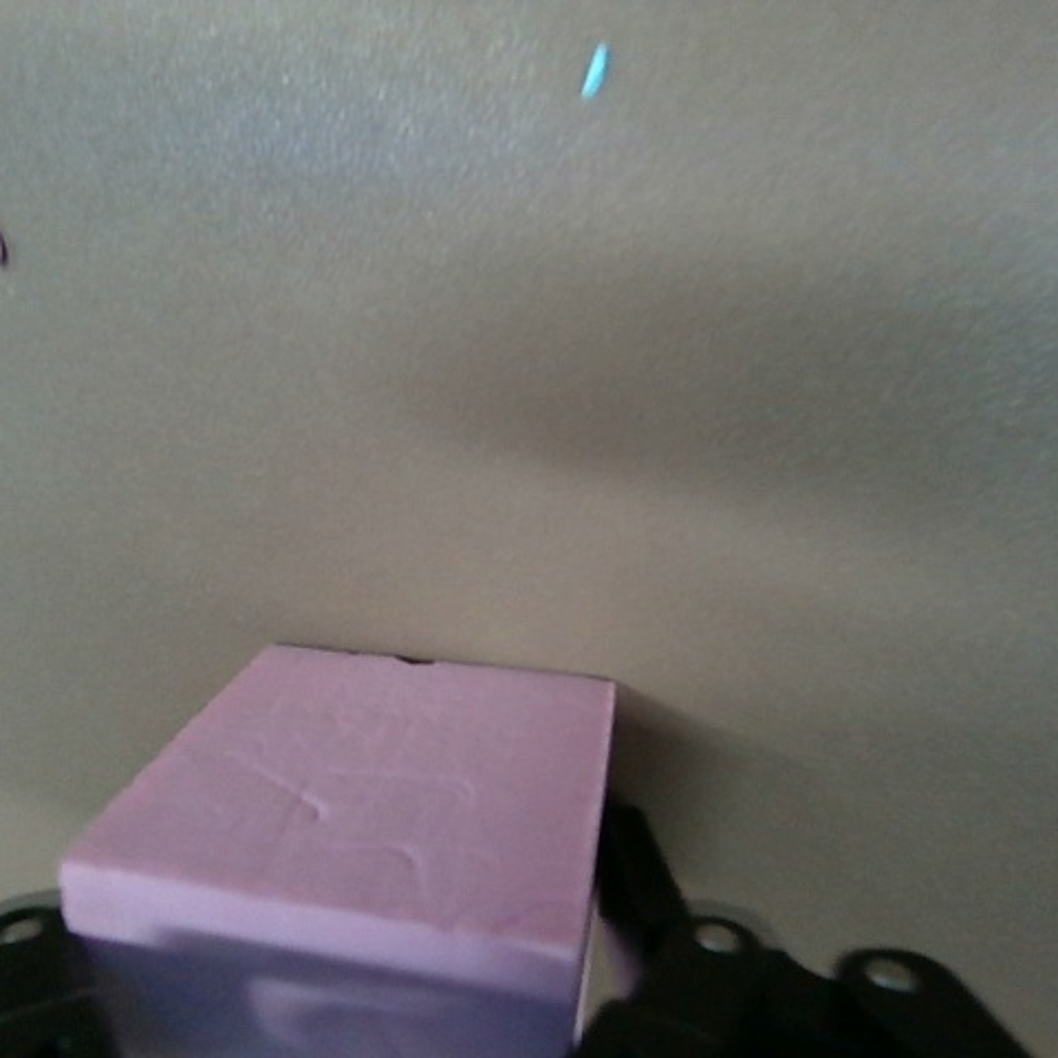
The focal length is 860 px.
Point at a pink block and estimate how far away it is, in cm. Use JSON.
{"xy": [344, 869], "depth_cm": 9.9}
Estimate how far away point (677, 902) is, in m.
0.12
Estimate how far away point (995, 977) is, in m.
0.14
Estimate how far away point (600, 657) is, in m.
0.14
